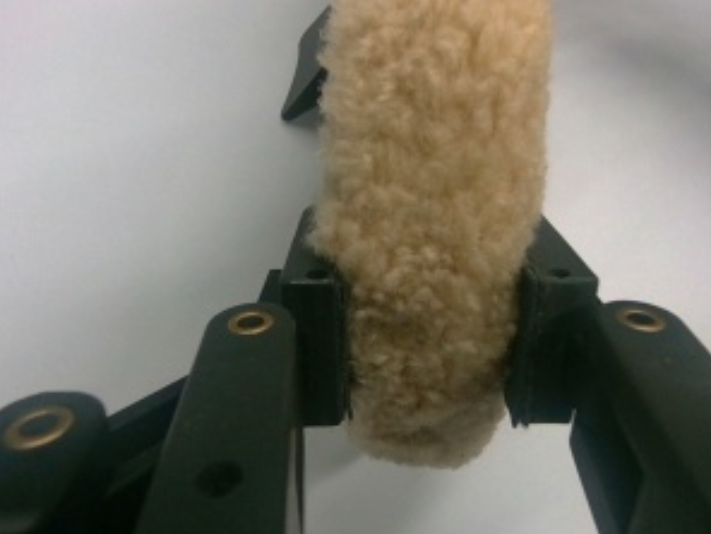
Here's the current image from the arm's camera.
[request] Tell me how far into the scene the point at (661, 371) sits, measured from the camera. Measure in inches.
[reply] 2.5 in
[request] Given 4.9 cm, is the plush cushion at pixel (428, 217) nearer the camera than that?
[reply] No
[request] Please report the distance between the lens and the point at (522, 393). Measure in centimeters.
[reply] 8.9 cm
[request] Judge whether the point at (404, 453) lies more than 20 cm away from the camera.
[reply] No
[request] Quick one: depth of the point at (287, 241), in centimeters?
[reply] 18.0 cm
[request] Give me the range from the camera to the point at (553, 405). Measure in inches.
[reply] 3.5 in
